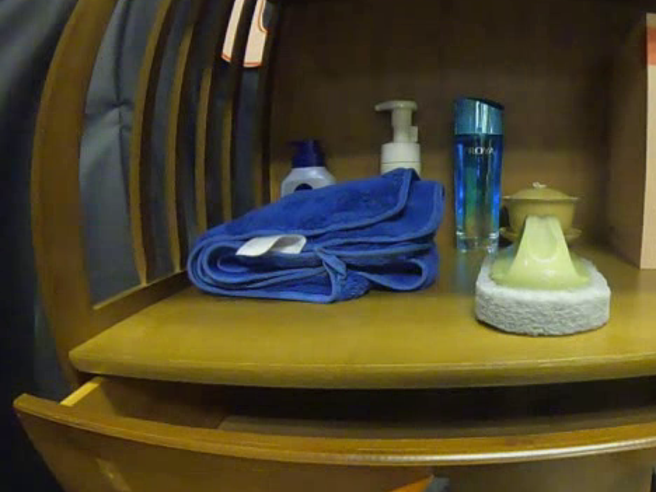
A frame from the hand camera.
what depth is the folded blue towel at pixel <324, 240> at
I need it in cm. Return JSON. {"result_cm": 32.7}
Between the white pump bottle at pixel <398, 139> and the point at <642, 63>, which is further from where the shot was taken? Return JSON. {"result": "white pump bottle at pixel <398, 139>"}
What's the straight distance from the white pump bottle at pixel <398, 139> over to the countertop at pixel <415, 345> in cm? Return JSON. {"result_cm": 34.3}
Depth reading at the small blue-capped bottle at pixel <306, 167> in cm? Return JSON. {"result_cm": 52.5}
What's the depth of the countertop at pixel <415, 345> in this frame in cm? Return JSON. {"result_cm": 21.7}
From the tall blue bottle at pixel <477, 170>, how far is the small blue-capped bottle at pixel <306, 167> in cm? Return JSON. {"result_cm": 19.3}
Estimate the camera's range to the small lidded cup at pixel <541, 202>. I need it in cm. Return JSON. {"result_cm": 41.4}
